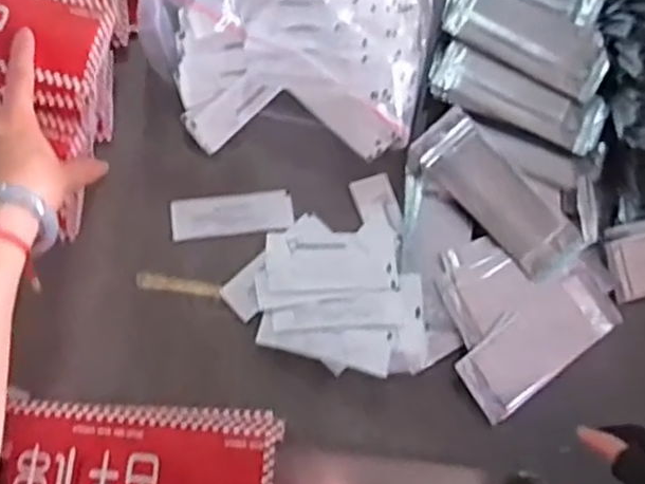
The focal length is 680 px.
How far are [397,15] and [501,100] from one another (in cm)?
10.8

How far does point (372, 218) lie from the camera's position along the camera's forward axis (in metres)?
0.523

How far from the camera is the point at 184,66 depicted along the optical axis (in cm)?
51.1

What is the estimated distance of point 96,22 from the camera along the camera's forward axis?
1.585 feet

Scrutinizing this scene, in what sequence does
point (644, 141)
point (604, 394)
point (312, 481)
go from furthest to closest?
1. point (312, 481)
2. point (604, 394)
3. point (644, 141)

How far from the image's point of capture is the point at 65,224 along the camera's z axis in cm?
50.0

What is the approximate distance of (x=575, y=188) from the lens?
20.46 inches

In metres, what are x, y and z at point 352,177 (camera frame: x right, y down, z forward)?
(0.022, -0.053, 0.530)

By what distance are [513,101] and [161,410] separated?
0.345m

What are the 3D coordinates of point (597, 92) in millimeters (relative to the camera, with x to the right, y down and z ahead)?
(211, -118, 531)

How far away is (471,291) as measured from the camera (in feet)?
1.683

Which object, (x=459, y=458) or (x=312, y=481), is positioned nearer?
(x=459, y=458)

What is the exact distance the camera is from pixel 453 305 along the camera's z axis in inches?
20.08

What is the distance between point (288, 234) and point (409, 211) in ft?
0.310

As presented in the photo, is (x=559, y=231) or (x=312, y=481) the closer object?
(x=559, y=231)

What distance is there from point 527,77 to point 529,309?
0.577 feet

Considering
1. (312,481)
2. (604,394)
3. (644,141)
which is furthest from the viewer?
(312,481)

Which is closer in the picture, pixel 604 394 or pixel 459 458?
pixel 459 458

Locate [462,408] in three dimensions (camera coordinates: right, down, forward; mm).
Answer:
(95, 111, 506)

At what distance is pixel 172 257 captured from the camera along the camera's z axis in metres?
0.511

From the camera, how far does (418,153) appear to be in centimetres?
52.5

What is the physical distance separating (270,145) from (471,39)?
17.9cm

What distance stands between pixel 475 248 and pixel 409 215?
53mm
